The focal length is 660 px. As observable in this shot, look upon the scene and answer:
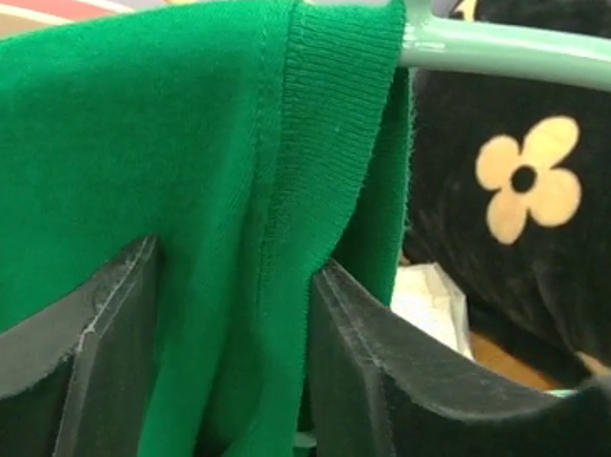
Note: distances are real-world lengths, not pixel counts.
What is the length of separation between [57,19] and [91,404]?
0.245 metres

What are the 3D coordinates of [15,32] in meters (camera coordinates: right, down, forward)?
(-0.130, -0.088, 0.277)

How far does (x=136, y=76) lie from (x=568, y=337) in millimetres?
557

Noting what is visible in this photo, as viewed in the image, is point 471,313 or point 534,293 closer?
point 534,293

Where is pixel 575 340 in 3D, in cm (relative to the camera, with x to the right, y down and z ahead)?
(22.7, 9.4, 59.0)

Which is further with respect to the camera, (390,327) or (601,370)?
(601,370)

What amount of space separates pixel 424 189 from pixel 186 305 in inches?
22.63

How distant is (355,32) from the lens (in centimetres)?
10.8

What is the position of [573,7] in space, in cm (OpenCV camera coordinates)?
(25.6, -21.3, 64.2)

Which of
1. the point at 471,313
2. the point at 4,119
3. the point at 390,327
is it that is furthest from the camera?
the point at 471,313

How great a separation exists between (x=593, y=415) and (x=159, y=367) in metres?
0.119

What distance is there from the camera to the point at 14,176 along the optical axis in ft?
0.423

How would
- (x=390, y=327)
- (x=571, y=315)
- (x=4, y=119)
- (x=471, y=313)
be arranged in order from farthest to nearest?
(x=471, y=313) → (x=571, y=315) → (x=4, y=119) → (x=390, y=327)

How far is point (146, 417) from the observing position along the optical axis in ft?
0.490

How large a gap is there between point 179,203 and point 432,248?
0.600 m

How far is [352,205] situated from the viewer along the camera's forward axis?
12.0cm

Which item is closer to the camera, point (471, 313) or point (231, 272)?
point (231, 272)

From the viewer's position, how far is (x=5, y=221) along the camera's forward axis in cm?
13.5

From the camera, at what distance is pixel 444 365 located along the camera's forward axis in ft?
0.276

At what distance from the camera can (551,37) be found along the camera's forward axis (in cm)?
10.9

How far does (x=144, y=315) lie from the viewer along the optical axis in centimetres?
12.1

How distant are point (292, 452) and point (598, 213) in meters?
0.464

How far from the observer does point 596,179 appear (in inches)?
21.53
